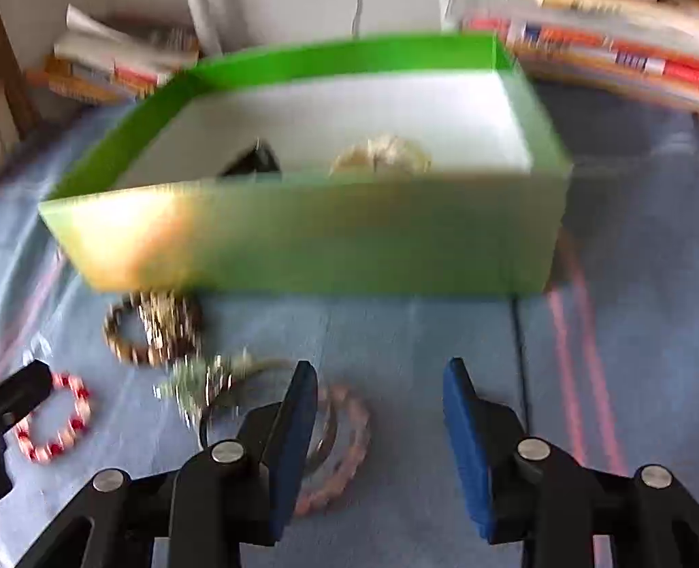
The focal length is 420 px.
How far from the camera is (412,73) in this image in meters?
0.304

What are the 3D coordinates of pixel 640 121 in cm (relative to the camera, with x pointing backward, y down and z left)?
(-26.6, -13.3, -23.8)

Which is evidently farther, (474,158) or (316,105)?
(316,105)

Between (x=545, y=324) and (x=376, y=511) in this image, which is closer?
(x=376, y=511)

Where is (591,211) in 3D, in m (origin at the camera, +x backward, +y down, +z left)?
(-0.219, -0.043, -0.145)

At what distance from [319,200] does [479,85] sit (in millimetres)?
215

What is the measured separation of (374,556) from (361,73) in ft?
1.065

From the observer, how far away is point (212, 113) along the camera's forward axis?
34.7cm

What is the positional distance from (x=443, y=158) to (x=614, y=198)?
121mm

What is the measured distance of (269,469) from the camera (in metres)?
0.076

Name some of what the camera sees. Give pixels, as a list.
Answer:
- pink bangle (345, 449)

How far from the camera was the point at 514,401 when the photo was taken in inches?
6.26

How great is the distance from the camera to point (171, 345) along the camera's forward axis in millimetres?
196

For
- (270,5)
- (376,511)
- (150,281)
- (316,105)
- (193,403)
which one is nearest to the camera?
(376,511)

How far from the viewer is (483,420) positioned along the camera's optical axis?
8.6 centimetres

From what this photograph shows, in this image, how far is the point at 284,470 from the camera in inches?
3.14

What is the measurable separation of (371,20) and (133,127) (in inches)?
16.39

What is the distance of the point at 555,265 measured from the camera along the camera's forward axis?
19.7cm
